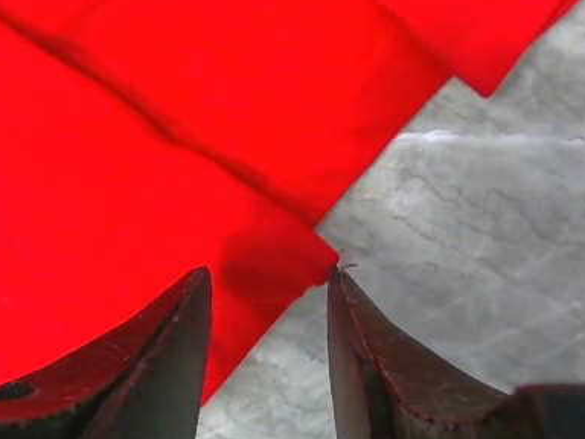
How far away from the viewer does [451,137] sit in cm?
15.2

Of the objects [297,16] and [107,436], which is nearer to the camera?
[107,436]

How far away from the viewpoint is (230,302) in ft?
0.546

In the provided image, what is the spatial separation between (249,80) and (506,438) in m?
0.120

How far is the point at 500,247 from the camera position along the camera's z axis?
0.535 feet

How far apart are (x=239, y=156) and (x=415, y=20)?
5.3 cm

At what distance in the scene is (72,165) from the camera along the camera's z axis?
0.152 meters

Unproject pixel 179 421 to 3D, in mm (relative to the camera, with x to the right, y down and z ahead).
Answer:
(-21, 37, 111)

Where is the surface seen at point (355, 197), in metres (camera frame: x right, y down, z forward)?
(0.017, -0.006, 0.158)

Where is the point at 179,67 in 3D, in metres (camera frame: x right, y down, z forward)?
(-0.027, -0.036, 0.143)

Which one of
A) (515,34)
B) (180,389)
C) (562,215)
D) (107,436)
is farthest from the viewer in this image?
(562,215)

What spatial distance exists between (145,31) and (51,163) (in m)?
0.042

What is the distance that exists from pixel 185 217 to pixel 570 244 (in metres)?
0.104

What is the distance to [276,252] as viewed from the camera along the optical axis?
160 mm

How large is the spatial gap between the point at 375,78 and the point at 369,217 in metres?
0.037

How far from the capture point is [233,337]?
0.171 m

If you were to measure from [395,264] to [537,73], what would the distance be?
6.1 cm

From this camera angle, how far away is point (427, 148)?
15.3cm

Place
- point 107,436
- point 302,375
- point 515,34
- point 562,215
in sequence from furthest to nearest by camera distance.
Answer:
point 302,375, point 562,215, point 515,34, point 107,436

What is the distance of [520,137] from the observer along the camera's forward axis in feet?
0.496

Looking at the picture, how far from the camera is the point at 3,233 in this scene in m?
0.159

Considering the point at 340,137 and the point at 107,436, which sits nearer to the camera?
the point at 107,436
